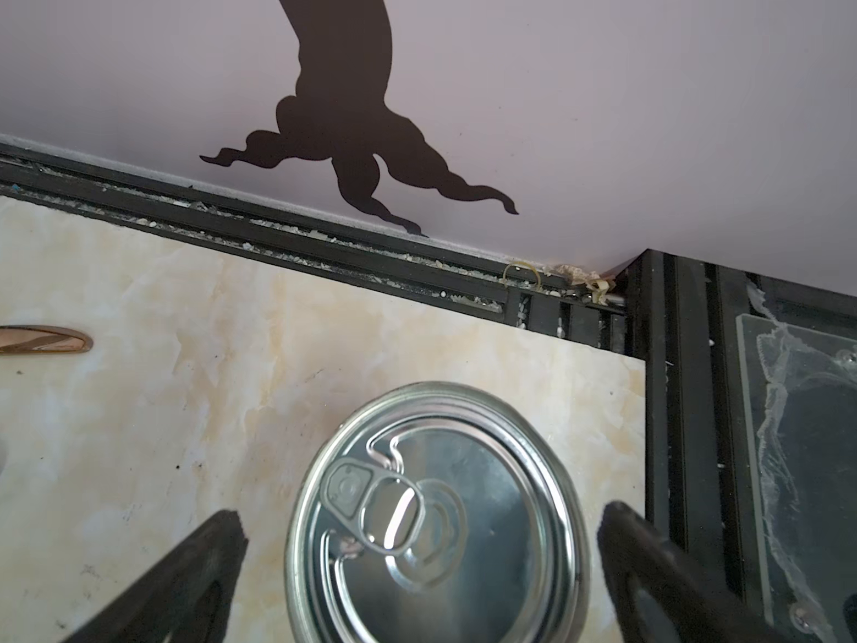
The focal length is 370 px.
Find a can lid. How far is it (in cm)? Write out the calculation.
Location: (436, 554)
Edges: (292, 521), (581, 521)
Size in pixels = 581 − 292 = 289 px
Real size ≈ 8.5 cm
Depth = focal length × real size ÷ size in pixels = 370 × 8.5 ÷ 289 = 10.9 cm
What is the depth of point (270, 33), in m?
0.20
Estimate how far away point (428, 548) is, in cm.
10.8
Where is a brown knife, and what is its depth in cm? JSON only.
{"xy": [14, 340], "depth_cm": 22.7}
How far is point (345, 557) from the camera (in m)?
0.11
